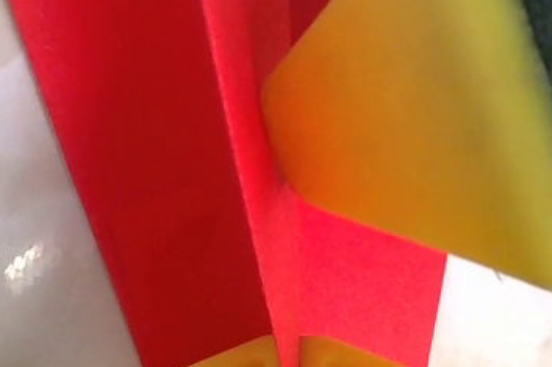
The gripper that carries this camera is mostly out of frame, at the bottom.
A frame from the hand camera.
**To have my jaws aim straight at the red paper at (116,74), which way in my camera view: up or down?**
up

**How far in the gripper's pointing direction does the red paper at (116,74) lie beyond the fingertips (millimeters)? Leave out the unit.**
22

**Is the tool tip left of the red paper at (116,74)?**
no

